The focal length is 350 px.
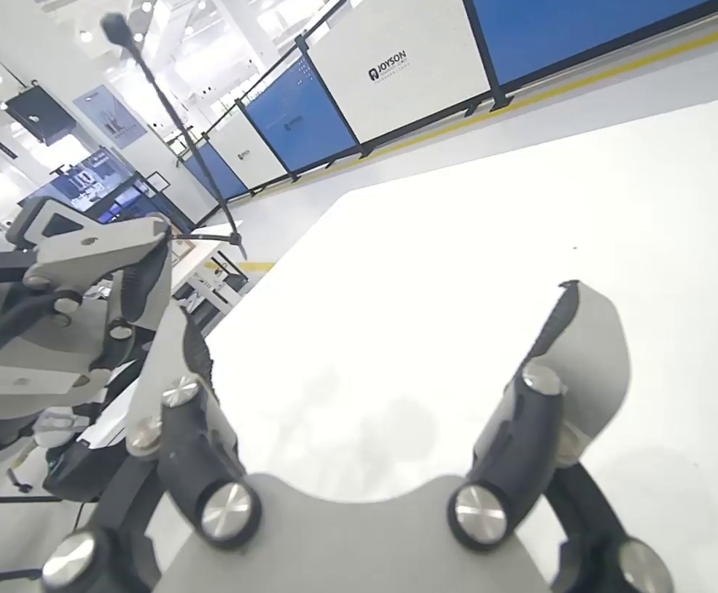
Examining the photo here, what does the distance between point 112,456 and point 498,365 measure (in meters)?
1.952

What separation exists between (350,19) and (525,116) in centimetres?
149.4

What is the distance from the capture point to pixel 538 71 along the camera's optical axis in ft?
6.449

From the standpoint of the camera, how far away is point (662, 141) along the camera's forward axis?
1.078ft

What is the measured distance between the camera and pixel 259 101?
345.5 centimetres

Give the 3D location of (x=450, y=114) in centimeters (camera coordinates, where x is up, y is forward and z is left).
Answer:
(140.5, 246.7, -72.8)

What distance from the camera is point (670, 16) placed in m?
1.502

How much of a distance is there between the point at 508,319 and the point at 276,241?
2.775 m

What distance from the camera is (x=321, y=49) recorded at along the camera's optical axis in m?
2.616

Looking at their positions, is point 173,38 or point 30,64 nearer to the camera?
point 30,64

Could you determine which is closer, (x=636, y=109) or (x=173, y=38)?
(x=636, y=109)

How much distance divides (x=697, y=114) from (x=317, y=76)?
3.130 meters

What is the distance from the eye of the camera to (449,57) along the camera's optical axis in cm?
216.3

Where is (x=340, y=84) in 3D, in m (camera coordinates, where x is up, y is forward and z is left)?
(1.837, 2.770, 0.139)

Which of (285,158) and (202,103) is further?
(202,103)

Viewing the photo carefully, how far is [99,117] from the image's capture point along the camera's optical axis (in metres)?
4.578

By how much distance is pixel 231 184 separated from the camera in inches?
202.07
